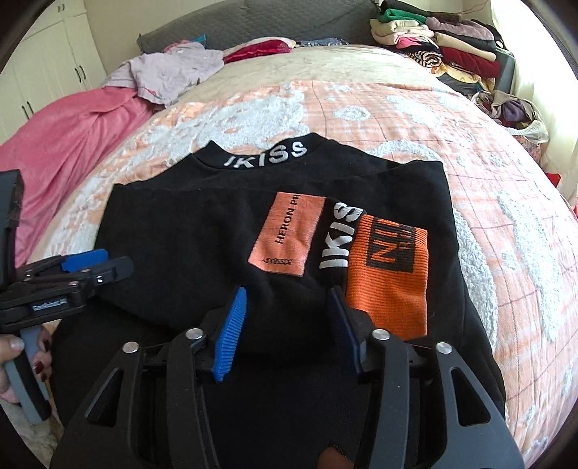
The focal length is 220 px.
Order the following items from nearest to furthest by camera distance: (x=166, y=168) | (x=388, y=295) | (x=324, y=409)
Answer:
(x=324, y=409)
(x=388, y=295)
(x=166, y=168)

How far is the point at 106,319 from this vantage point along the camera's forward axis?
0.140 meters

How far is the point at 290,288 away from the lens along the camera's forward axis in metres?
0.134

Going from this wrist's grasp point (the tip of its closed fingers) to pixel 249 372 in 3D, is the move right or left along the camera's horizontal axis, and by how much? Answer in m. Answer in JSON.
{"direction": "left", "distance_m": 0.023}

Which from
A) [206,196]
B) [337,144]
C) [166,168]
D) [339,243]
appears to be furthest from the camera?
[166,168]

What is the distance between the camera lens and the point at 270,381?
0.351ft

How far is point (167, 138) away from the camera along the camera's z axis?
1.221 ft

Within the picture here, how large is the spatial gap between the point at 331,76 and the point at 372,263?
59.8 cm

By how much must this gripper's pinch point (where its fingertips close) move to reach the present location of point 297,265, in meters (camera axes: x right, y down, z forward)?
(0.006, -0.018, 0.015)

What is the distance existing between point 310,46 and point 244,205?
63.23 inches

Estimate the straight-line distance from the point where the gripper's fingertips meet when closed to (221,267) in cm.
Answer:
5.3

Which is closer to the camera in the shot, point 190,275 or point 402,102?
point 190,275

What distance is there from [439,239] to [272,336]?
0.129 meters

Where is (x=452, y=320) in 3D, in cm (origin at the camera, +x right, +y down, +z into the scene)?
(10.0, 5.0, 9.9)

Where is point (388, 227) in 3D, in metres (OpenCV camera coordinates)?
(0.068, -0.006, 0.139)

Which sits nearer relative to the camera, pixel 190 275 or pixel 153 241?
pixel 190 275

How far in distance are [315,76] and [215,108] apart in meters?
0.302

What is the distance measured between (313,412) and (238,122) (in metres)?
0.392

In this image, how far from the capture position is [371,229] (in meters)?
0.141

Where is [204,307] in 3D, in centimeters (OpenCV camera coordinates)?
(-5.4, 4.6, 13.3)

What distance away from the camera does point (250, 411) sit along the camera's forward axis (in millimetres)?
95

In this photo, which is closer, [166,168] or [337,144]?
[337,144]

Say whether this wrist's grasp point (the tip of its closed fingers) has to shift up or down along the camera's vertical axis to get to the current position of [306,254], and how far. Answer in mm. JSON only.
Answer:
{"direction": "up", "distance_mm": 24}

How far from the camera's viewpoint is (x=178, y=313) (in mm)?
131

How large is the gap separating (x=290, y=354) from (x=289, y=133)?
0.275m

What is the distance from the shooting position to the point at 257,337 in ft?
0.386

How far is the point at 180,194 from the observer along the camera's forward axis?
0.207 metres
